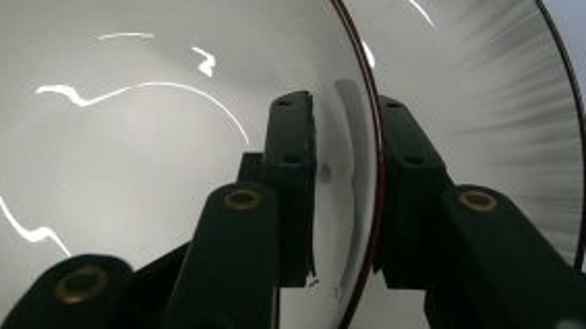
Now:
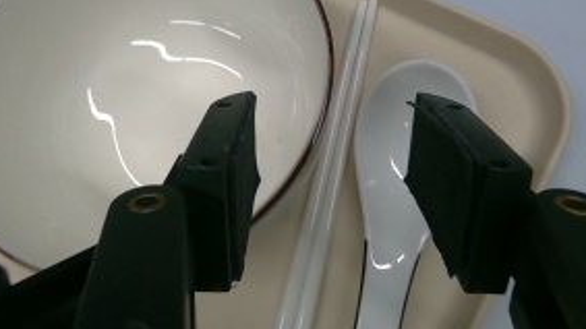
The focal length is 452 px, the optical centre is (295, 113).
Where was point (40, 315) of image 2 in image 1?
on the gripper
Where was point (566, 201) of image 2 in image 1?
on the gripper
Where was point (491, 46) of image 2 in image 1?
out of view
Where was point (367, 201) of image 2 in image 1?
out of view
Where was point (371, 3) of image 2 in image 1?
out of view
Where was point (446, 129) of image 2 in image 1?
on the gripper
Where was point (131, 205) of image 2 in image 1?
on the gripper
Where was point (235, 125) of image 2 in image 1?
on the gripper
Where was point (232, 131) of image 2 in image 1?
on the gripper
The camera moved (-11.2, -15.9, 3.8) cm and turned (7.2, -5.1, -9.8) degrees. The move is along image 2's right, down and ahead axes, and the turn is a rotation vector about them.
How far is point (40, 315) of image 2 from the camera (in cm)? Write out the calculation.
Match in image 1: it moves with the camera, so can't triangulate
Depth ≈ 6.2 cm
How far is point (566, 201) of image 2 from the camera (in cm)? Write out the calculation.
Match in image 1: it moves with the camera, so can't triangulate
Depth ≈ 7.1 cm
